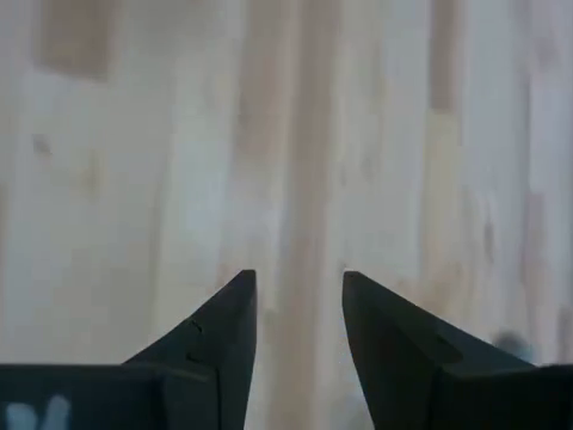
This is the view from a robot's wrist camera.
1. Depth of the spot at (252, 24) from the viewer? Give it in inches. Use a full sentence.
Seen from the camera, the spot at (252, 24) lies at a depth of 11.3 inches.
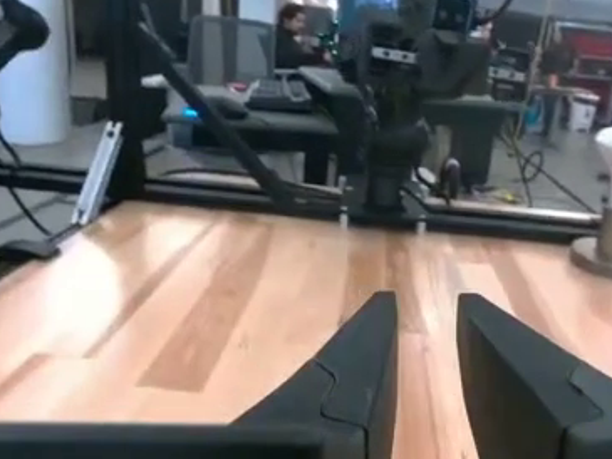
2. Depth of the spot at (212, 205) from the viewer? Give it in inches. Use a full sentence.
Seen from the camera, the spot at (212, 205) lies at a depth of 30.5 inches.
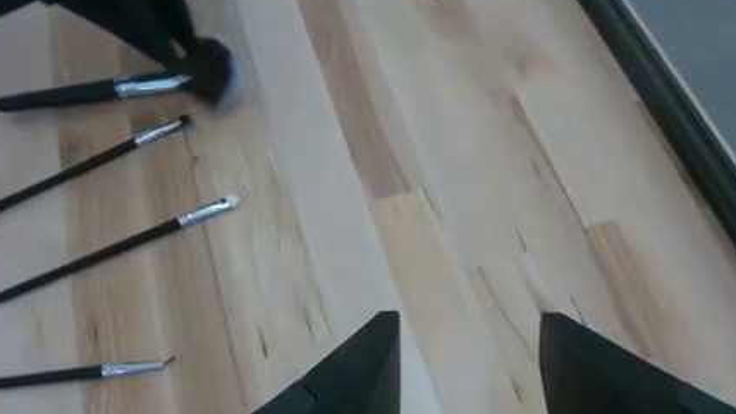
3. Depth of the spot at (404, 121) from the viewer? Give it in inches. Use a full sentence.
Seen from the camera, the spot at (404, 121) lies at a depth of 15.2 inches.
